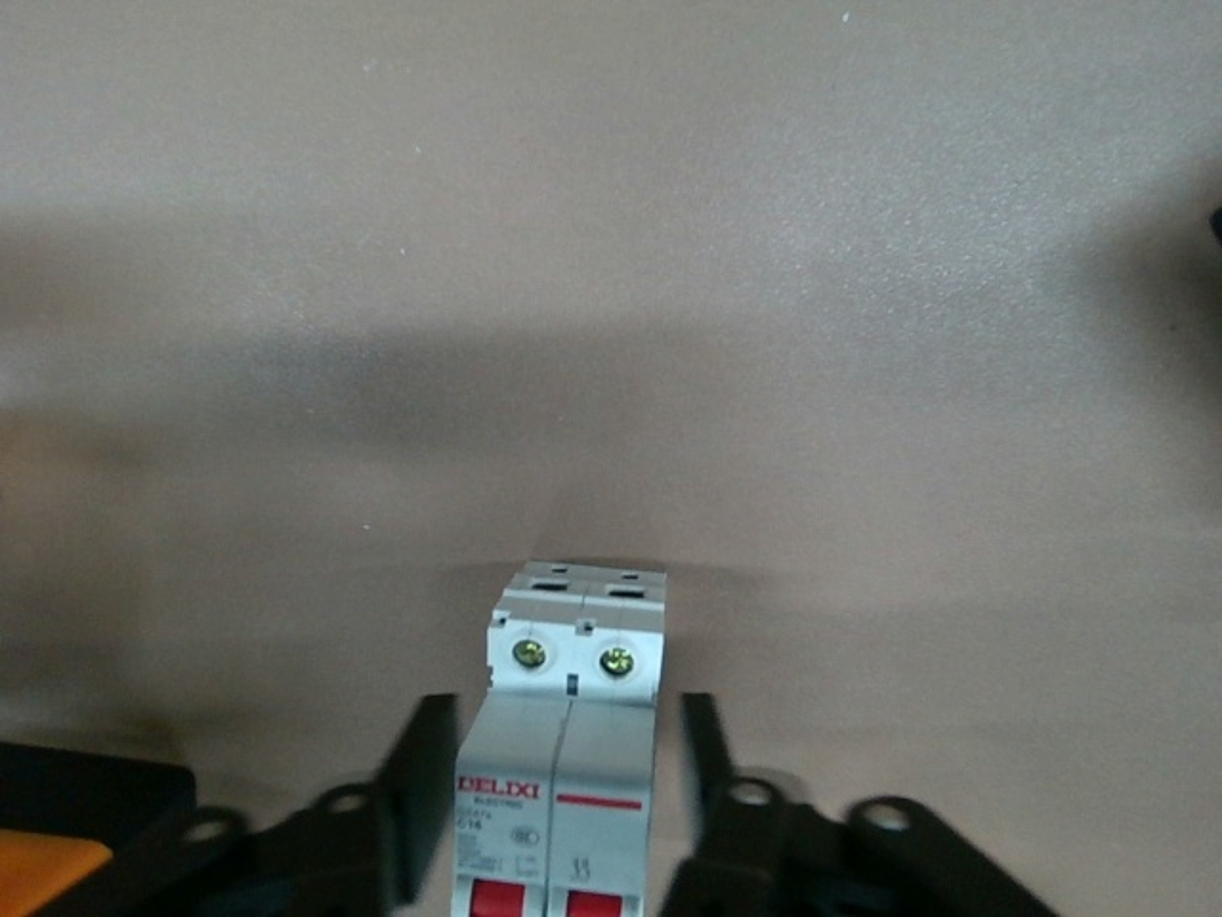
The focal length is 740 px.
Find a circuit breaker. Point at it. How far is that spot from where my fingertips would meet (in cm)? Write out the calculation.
Where the fingertips would meet: pixel (566, 730), depth ~ 16.4 cm
Circuit breaker: pixel (569, 765), depth ~ 13.2 cm
Ahead = object depth - fingertip depth = 13.2 - 16.4 = -3.2 cm
Right of the fingertips ~ 0.3 cm
Down from the fingertips ~ -0.5 cm
Straight-line distance = sqrt(ahead**2 + right**2 + down**2) = sqrt((-3.2)**2 + 0.3**2 + (-0.5)**2) = 3.3 cm
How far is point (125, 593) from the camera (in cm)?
20.2
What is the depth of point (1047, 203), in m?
0.162
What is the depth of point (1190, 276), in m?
0.162
